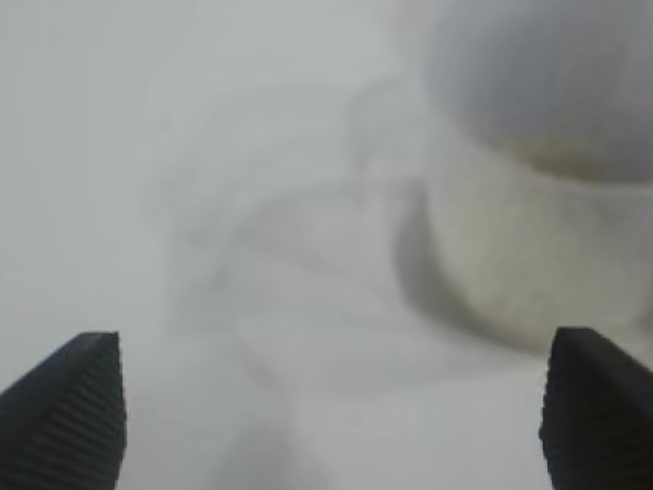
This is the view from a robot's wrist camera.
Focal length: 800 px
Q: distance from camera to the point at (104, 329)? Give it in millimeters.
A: 234 millimeters
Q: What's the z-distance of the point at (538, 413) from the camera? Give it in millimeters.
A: 207 millimeters
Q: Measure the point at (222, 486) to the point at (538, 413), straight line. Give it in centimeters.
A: 8.2 centimeters
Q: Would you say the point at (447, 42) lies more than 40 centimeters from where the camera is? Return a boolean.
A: False
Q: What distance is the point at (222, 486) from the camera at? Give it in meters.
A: 0.203 meters
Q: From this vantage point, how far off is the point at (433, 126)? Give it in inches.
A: 10.7 inches
